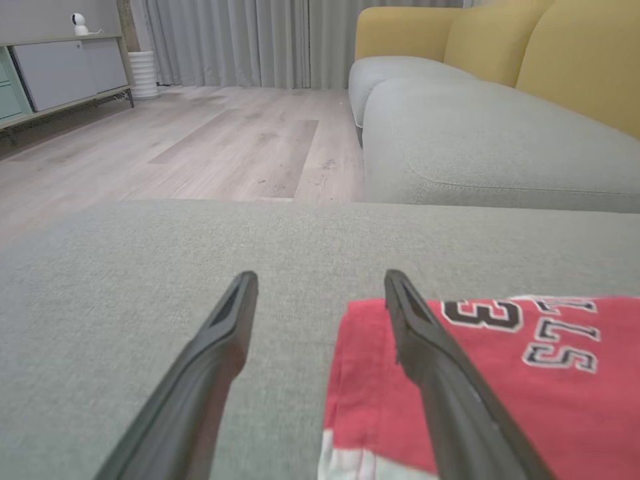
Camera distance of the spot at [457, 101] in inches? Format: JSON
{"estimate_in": 34.2}
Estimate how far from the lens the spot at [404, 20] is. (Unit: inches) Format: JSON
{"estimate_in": 92.2}
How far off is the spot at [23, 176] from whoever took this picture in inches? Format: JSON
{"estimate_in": 54.0}
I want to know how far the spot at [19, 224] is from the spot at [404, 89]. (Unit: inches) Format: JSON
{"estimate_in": 52.4}
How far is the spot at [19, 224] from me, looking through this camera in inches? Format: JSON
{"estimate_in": 40.7}
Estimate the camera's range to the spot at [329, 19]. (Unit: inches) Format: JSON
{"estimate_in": 120.3}
